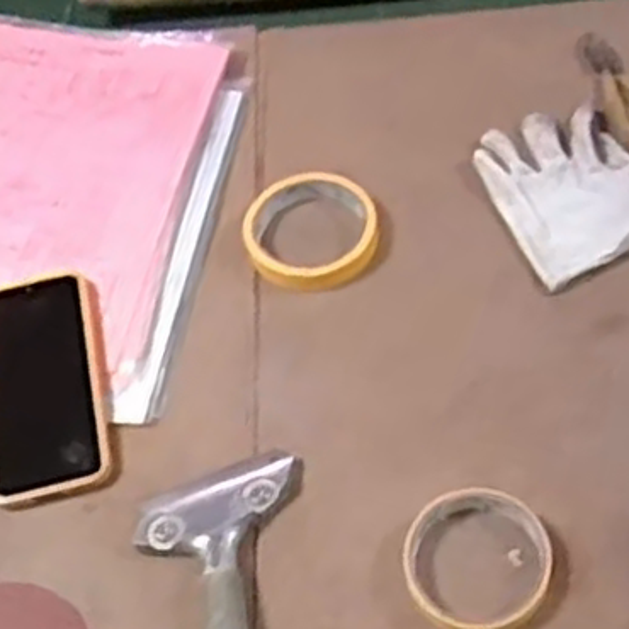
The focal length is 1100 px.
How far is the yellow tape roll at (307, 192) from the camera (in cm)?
76.3
